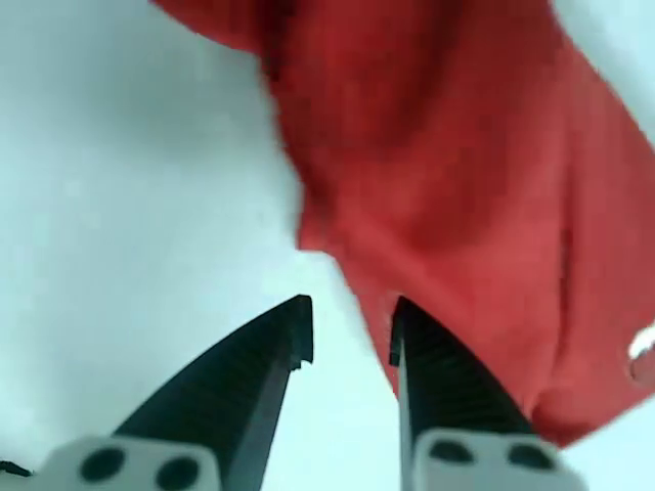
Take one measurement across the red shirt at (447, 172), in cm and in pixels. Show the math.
Real size ~ 10.6 cm
Edges: (316, 250), (604, 80)
Apparent size = sqrt((604 - 316)**2 + (250 - 80)**2) = 334 px
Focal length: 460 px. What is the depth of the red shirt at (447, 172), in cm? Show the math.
Depth = focal length * real size / apparent size = 460 * 10.6 / 334 = 14.6 cm
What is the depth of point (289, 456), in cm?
21.7
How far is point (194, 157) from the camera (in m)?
0.154
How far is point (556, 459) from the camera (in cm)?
7.4
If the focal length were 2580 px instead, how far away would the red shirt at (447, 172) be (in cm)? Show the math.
Depth = focal length * real size / apparent size = 2580 * 10.6 / 334 = 81.9 cm
